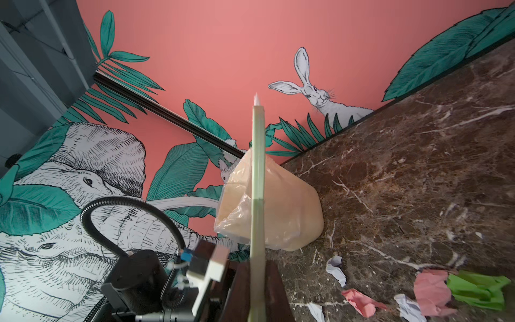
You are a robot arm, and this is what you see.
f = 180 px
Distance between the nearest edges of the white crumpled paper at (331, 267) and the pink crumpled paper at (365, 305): 0.02 meters
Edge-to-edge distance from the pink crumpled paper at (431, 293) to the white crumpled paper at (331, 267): 0.14 meters
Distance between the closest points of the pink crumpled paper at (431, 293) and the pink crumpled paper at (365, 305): 0.06 meters
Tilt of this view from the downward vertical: 73°
